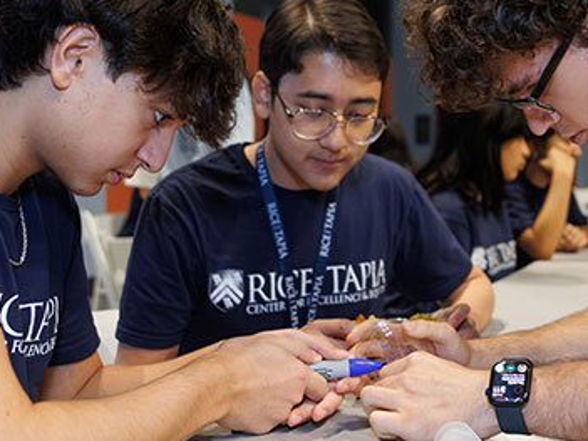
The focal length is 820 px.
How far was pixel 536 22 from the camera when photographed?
1201mm

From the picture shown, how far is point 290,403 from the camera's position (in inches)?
46.6

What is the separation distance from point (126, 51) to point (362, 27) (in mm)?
817

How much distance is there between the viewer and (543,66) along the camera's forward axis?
4.10 ft

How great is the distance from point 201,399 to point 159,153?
366mm

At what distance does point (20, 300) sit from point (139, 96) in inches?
13.0

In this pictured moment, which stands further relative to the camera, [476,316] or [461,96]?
[476,316]

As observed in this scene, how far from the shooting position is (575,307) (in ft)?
7.58

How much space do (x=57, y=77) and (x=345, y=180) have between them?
1034 millimetres

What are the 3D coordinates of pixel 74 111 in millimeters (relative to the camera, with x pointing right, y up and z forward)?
(-286, 144, 1097)

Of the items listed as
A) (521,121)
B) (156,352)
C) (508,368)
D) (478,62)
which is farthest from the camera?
(521,121)

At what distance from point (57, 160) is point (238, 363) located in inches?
14.6

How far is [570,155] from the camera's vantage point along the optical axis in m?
3.93

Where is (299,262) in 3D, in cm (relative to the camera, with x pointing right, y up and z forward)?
(1, -9, 190)

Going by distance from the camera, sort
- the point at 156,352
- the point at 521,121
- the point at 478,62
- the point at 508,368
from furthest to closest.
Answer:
the point at 521,121
the point at 156,352
the point at 478,62
the point at 508,368

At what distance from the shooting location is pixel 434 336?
1.41 meters

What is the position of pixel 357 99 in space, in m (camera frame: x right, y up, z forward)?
(0.14, 0.27, 1.78)

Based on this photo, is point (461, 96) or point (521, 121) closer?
point (461, 96)

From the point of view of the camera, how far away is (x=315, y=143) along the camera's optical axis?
177cm

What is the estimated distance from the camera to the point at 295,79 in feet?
5.89

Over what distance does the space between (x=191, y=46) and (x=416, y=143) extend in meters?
9.97

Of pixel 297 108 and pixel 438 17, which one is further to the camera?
pixel 297 108

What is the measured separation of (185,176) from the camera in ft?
6.17
